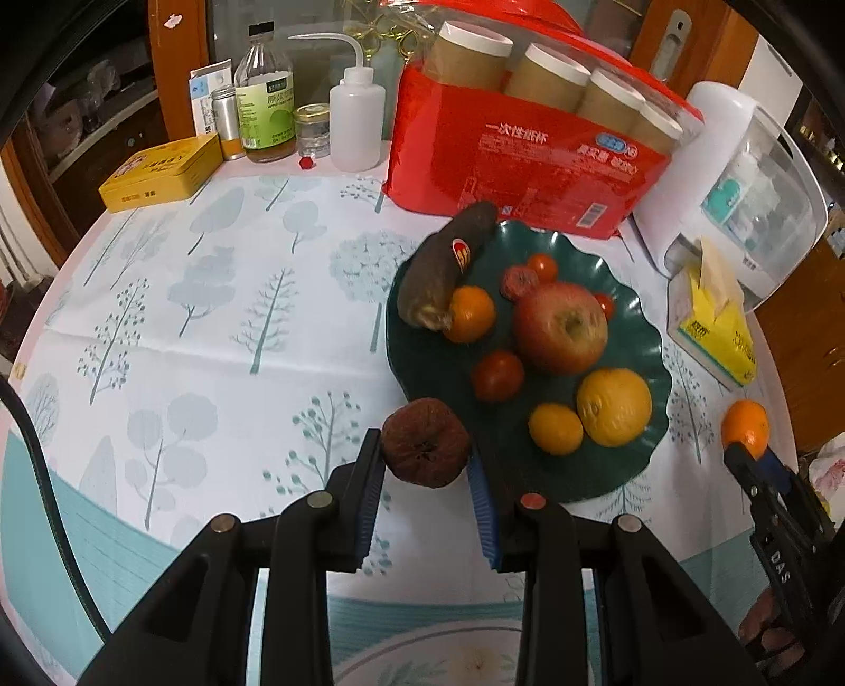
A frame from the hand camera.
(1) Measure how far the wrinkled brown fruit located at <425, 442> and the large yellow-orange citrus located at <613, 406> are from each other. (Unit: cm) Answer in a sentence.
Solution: A straight line from the wrinkled brown fruit located at <425, 442> to the large yellow-orange citrus located at <613, 406> would be 14.1 centimetres long.
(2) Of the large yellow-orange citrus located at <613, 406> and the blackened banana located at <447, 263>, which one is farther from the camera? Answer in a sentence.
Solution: Between the blackened banana located at <447, 263> and the large yellow-orange citrus located at <613, 406>, the greater distance from the camera belongs to the blackened banana.
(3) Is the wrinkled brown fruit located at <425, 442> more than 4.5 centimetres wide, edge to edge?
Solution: nope
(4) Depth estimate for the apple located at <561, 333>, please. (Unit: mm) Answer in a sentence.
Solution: The apple located at <561, 333> sits 183 millimetres from the camera.
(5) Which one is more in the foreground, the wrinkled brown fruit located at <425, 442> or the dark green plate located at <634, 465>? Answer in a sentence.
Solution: Weighing the wrinkled brown fruit located at <425, 442> against the dark green plate located at <634, 465> for camera distance, the nearer is the wrinkled brown fruit.
